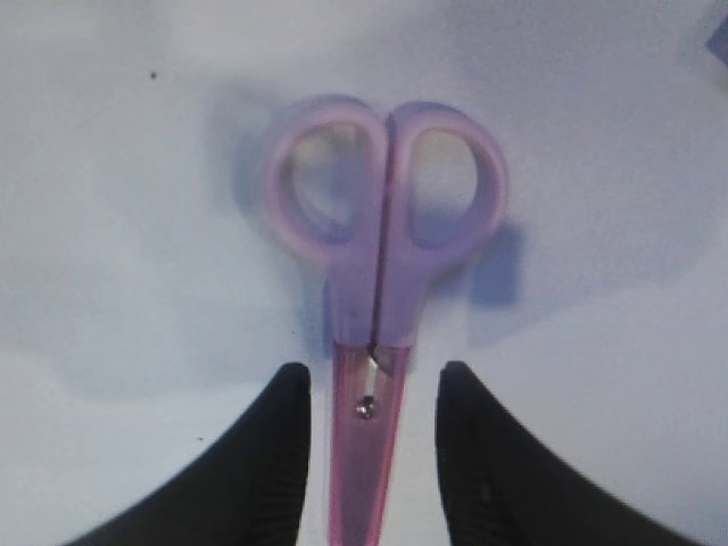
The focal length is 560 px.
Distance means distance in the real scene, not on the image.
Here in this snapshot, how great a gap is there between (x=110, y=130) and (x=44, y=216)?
0.98 inches

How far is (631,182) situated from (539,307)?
3.5 cm

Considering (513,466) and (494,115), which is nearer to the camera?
(513,466)

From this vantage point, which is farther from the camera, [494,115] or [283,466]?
[494,115]

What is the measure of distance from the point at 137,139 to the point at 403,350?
76 millimetres

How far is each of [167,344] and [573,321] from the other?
9.9cm

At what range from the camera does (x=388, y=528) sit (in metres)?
0.158

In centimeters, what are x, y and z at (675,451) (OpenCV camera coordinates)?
(8.4, 5.3, 15.3)

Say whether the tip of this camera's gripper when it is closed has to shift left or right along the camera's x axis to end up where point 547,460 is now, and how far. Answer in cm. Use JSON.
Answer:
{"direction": "right", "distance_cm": 2.4}

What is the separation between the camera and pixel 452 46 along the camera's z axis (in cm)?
11.5

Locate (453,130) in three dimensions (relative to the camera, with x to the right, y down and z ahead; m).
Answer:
(0.019, -0.026, 0.119)

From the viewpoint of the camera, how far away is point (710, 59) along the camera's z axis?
118 mm

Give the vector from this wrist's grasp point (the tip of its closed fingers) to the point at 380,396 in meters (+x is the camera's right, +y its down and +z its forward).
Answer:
(0.002, 0.003, 0.018)

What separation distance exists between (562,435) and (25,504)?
14.3cm

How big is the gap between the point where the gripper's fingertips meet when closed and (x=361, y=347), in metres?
0.016

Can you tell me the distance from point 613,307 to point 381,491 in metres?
0.077

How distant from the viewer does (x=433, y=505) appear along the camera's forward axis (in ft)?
0.510

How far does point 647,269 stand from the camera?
134 millimetres

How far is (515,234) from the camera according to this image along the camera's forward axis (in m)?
0.130

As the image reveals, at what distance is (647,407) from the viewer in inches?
5.82

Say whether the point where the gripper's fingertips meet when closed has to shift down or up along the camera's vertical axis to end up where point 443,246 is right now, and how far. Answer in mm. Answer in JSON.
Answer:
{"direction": "up", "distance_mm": 34}

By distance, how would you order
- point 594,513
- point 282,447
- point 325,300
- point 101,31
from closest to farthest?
point 594,513
point 282,447
point 101,31
point 325,300

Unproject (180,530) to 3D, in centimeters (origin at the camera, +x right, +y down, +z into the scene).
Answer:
(-2.1, 3.1, 6.4)

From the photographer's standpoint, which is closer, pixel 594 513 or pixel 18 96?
pixel 594 513

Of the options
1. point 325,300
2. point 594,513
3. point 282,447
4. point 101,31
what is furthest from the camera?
point 325,300

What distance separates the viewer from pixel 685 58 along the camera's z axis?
0.118 meters

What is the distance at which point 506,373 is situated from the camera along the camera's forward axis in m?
0.142
